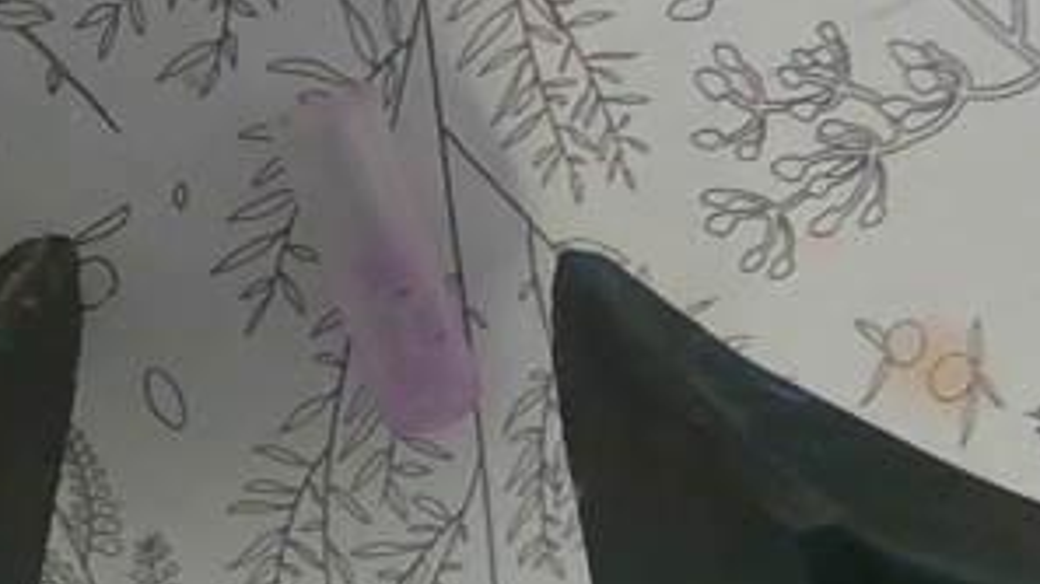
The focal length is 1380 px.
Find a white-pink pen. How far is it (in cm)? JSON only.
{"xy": [362, 218], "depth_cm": 15.9}
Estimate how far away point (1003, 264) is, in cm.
17.8
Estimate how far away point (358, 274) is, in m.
0.160
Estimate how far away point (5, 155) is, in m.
0.149
